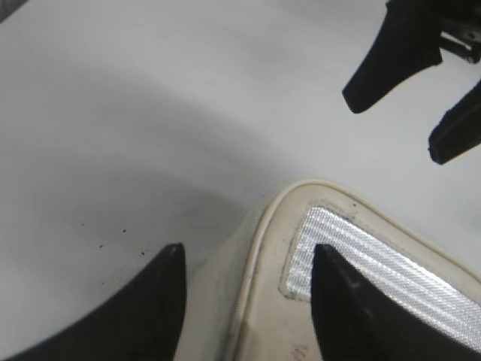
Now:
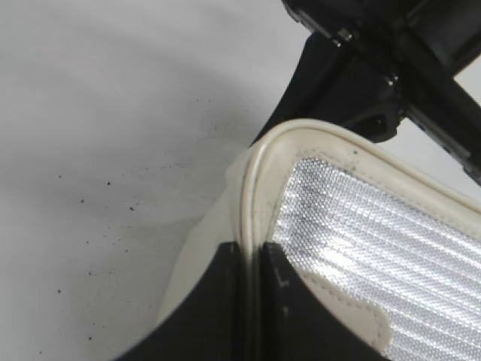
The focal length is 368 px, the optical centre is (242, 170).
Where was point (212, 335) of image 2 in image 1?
on the gripper
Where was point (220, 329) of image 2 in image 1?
on the gripper
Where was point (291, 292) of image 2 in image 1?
on the gripper
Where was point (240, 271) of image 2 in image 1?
on the gripper
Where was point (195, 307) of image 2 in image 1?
on the gripper
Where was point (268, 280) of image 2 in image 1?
on the gripper
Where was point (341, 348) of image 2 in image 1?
on the gripper
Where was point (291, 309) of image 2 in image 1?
on the gripper
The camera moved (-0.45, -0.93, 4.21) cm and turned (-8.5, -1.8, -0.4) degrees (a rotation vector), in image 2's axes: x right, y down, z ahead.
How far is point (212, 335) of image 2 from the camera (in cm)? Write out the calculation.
In image 1: it moves with the camera, so can't triangulate
Depth by eye ≈ 6.9 cm
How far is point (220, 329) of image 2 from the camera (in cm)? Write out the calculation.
In image 1: it moves with the camera, so can't triangulate
Depth by eye ≈ 7.2 cm
